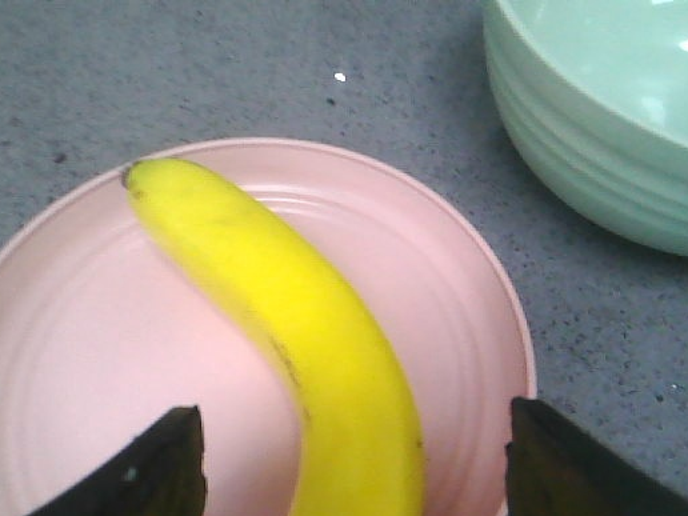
Does the bowl seen at (x=683, y=150) lie on the left-hand or right-hand side of the gripper?
Right.
What's the approach-axis offset to the bowl seen at (x=683, y=150) from the fingertips?
Around 0.086 m.
As viewed from the wrist camera, by how much is the bowl seen at (x=683, y=150) above or below the gripper's line?
Up by 0.045 m.
